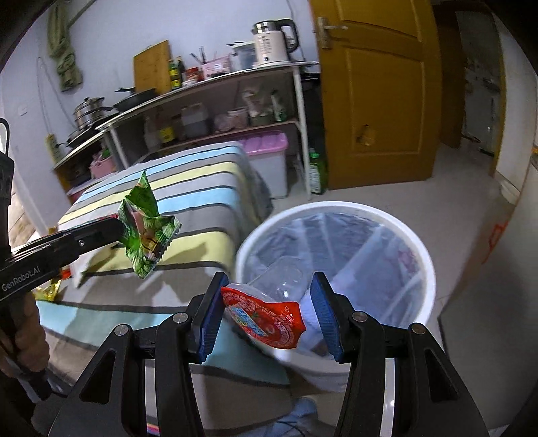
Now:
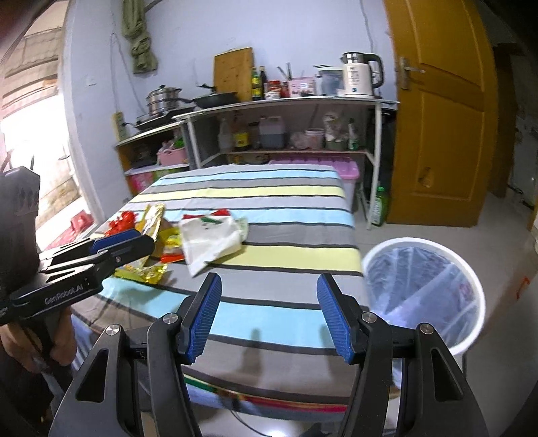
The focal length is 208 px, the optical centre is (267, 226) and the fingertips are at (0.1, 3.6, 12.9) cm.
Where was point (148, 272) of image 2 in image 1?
[49, 290]
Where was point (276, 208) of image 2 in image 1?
[157, 201]
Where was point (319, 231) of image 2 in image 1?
[185, 218]
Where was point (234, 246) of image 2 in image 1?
[106, 252]
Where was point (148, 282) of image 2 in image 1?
[49, 300]
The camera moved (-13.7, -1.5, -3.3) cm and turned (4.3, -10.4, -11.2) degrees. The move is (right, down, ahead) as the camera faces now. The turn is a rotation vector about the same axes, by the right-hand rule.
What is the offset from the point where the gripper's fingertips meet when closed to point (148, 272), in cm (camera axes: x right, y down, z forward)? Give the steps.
In image 1: (49, 290)
Lens distortion: too large to triangulate
Depth by eye ~ 24.2 cm
Right of the camera ~ -16.1 cm
Down from the camera ~ 6.2 cm
Offset = (right, down, depth) - fingertips = (-16.1, 6.2, 24.2) - (0.1, 3.6, 12.9) = (-16.2, 2.6, 11.3) cm
Would the fingertips close on that exact spot? no
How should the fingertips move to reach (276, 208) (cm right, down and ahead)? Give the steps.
In image 1: (157, 201)
Lens distortion: too large to triangulate
Depth by eye ~ 38.1 cm
Right of the camera = (x - centre x) * depth / focal length = (276 - 267) * 38.1 / 208 = 1.6 cm
Down from the camera = (y - centre y) * depth / focal length = (208 - 226) * 38.1 / 208 = -3.3 cm
Offset = (right, down, depth) - fingertips = (1.6, -3.3, 38.1) - (0.1, 3.6, 12.9) = (1.5, -6.9, 25.2) cm
Would the fingertips close on that exact spot? no
